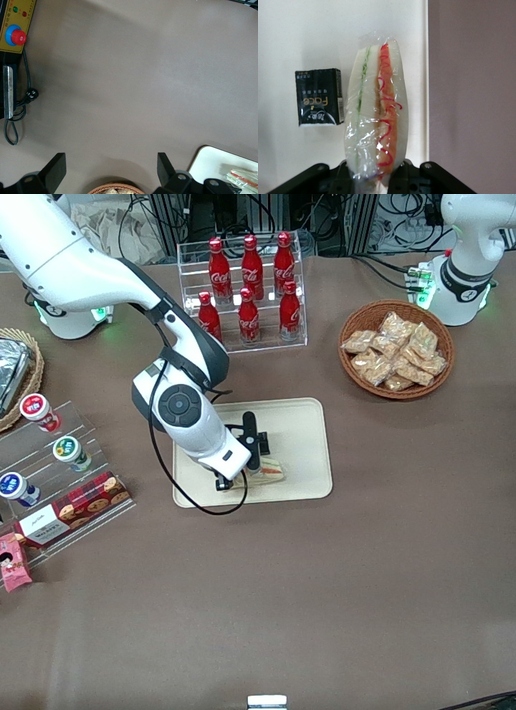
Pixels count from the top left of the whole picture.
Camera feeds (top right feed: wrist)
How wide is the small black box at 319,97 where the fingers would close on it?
roughly 2.2 inches

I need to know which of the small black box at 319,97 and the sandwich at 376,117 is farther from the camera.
the small black box

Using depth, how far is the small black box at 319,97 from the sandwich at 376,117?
roughly 4.8 inches

